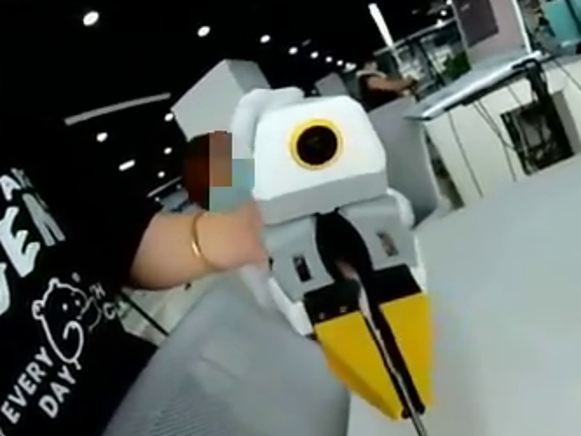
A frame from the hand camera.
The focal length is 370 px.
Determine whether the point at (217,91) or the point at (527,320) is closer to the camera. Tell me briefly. It's the point at (527,320).
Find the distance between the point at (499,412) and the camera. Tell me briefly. Looks like 0.6 ft.
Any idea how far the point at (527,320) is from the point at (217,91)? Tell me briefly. Estimated: 14.6 ft.
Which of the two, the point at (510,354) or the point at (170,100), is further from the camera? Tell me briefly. I think the point at (170,100).
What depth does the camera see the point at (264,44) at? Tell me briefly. Looks like 15.0 ft.
